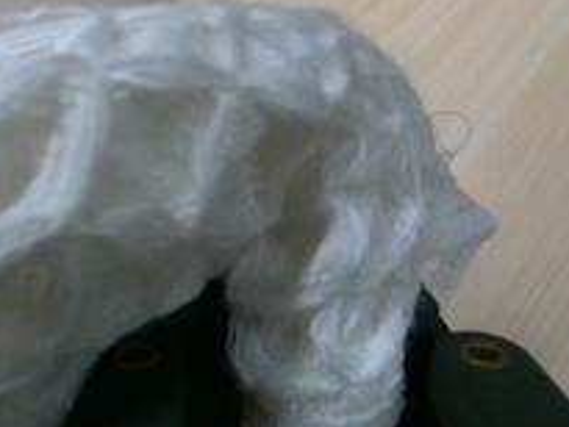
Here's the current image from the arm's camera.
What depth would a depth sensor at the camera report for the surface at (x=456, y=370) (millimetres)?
Roughly 73 mm from the viewpoint.

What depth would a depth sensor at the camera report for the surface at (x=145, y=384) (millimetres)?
Roughly 66 mm from the viewpoint.

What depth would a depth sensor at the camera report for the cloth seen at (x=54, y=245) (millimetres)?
Roughly 56 mm from the viewpoint.

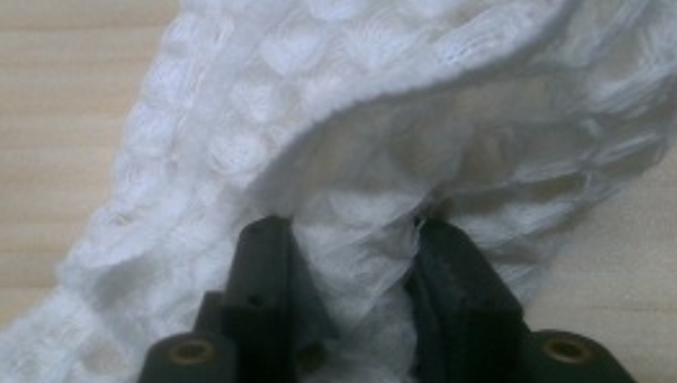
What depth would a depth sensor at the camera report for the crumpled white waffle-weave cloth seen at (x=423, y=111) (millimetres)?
Roughly 85 mm from the viewpoint.

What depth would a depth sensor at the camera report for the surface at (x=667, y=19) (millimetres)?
Roughly 81 mm from the viewpoint.

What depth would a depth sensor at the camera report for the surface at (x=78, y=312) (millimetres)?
Roughly 96 mm from the viewpoint.

